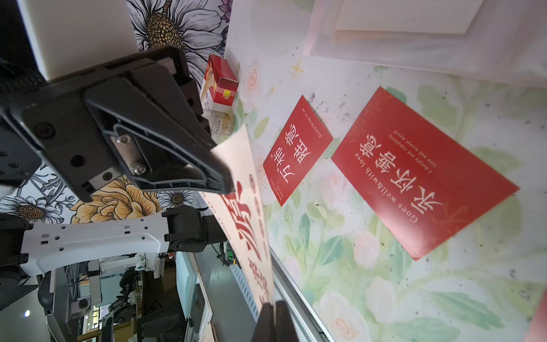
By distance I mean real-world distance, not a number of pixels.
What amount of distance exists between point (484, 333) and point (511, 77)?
18.1cm

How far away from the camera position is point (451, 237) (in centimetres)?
18.3

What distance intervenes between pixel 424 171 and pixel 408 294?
11.3 cm

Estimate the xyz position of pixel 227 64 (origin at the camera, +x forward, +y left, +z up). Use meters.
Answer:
(0.540, 0.111, 0.236)

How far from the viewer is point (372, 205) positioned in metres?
0.241

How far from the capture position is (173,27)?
564mm

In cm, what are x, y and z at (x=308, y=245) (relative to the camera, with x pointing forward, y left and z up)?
(31.8, -5.2, -10.4)

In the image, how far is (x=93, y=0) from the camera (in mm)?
110

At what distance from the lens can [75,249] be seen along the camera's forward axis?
340 millimetres

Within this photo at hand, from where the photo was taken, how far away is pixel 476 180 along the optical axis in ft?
0.564

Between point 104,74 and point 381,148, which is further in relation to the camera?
point 381,148

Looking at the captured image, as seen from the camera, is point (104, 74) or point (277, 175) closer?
point (104, 74)

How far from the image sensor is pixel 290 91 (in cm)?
36.0

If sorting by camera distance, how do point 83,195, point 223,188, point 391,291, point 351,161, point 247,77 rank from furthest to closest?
1. point 247,77
2. point 351,161
3. point 391,291
4. point 83,195
5. point 223,188

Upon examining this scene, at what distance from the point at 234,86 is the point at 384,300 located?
18.32 inches

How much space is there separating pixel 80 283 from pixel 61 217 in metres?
0.234

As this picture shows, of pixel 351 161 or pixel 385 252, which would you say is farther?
pixel 351 161

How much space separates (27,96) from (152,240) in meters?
0.340

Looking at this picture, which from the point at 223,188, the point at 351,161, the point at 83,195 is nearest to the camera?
the point at 223,188

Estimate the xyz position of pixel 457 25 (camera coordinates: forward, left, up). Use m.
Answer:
(0.173, -0.140, 0.103)

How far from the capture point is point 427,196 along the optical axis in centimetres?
19.8

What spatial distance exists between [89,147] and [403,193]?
253 mm

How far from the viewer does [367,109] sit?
249 mm
